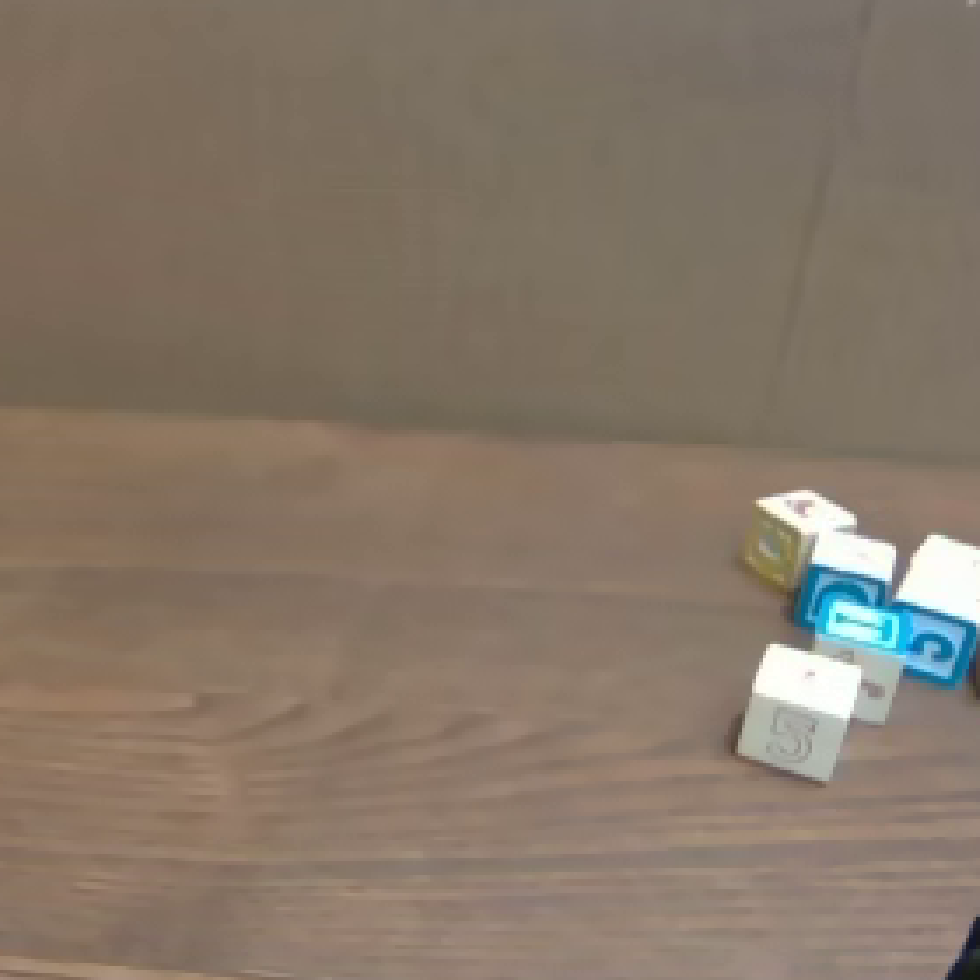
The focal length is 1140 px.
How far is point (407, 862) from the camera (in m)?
0.330
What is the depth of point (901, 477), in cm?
57.1
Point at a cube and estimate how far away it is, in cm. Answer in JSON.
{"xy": [803, 680], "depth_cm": 36.1}
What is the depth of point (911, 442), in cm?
59.9
